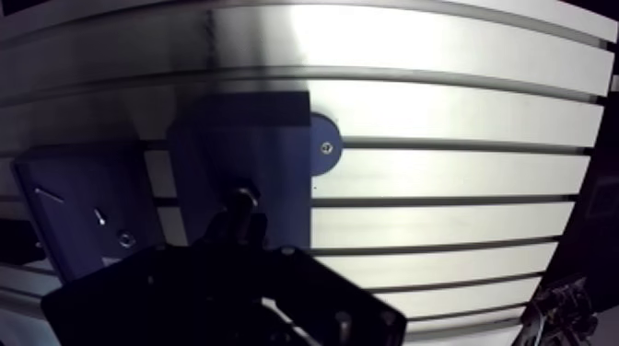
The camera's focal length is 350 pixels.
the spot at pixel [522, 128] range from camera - 239 mm
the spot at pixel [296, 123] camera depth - 171 mm
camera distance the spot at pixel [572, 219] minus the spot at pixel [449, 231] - 1220 mm
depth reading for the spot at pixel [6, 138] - 237 mm
